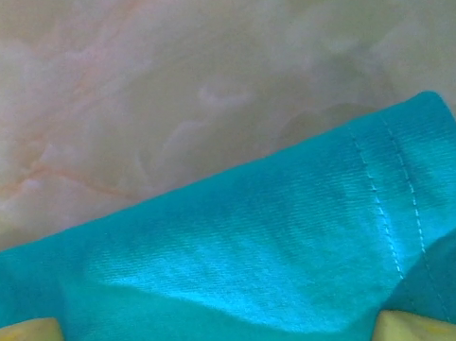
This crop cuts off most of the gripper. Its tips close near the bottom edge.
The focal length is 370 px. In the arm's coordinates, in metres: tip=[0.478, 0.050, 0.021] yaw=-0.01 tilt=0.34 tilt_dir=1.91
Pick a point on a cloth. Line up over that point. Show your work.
Cloth: at (231, 294)
Where the gripper would land: (218, 332)
Gap right in the picture ≈ 0.003 m
Gap up in the picture ≈ 0.010 m
Picture right, in the arm's axes = (cos(yaw), sin(yaw)) = (cos(-0.01), sin(-0.01)) = (1.000, -0.010)
Picture up, in the arm's axes = (-sin(yaw), cos(yaw)) = (0.010, 1.000)
Move = gap right * picture right + gap up * picture up = 0.003 * (1.000, -0.010) + 0.010 * (0.010, 1.000) = (0.003, 0.010) m
Goal = tip + move = (0.478, 0.050) + (0.003, 0.010) = (0.481, 0.060) m
Distance to move = sqrt(0.003^2 + 0.010^2) = 0.010 m
Already lined up (within 0.02 m)? 0.010 < 0.02, so yes
